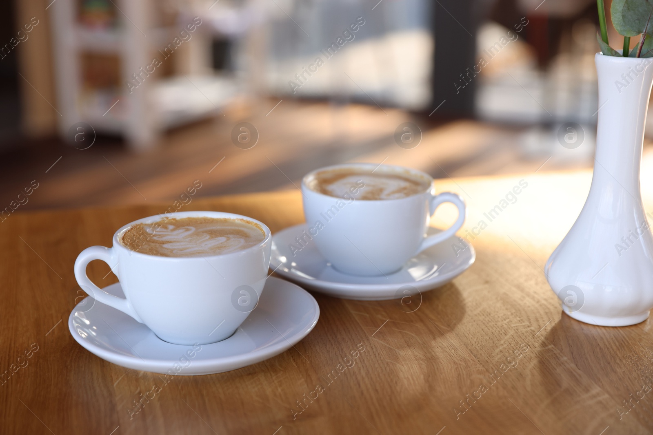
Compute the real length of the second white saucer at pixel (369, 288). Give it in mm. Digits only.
139
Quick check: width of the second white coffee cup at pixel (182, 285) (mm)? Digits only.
77
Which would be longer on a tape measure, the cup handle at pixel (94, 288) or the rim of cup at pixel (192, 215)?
rim of cup
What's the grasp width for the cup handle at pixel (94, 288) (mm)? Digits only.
25
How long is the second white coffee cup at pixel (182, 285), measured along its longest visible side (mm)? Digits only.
108
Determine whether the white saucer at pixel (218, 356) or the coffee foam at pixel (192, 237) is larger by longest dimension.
white saucer
